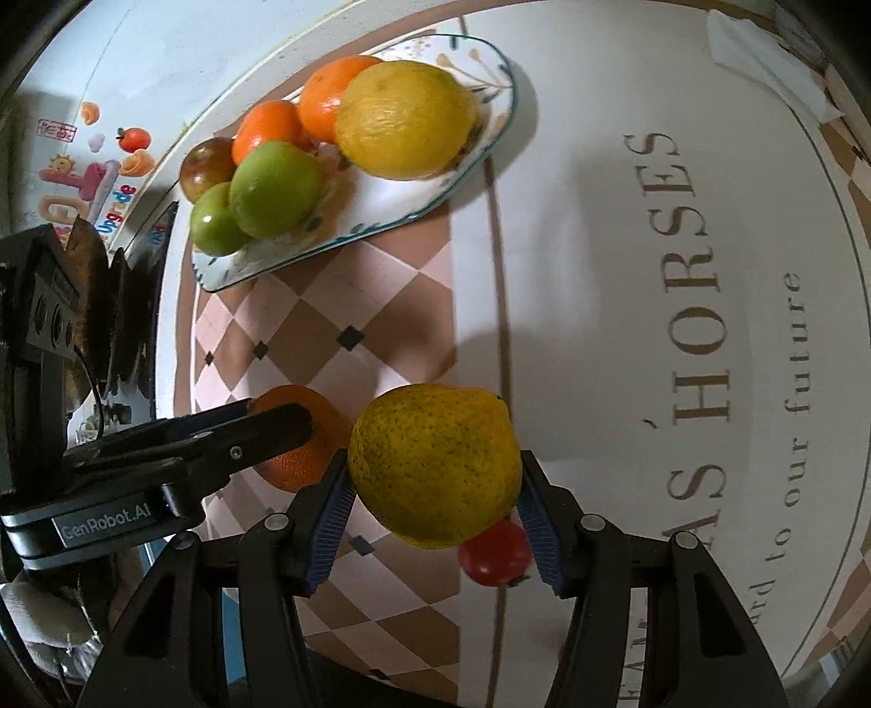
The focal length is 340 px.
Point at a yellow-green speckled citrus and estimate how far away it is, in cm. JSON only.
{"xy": [434, 456], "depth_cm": 8.3}
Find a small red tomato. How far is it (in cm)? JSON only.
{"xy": [497, 556], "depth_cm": 11.9}
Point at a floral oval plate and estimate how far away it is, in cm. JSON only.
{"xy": [358, 205], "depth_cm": 17.0}
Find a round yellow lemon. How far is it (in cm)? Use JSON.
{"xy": [403, 116], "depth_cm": 10.3}
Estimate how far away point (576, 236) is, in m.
0.130
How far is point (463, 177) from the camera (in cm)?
12.2
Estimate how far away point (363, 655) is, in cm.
17.5
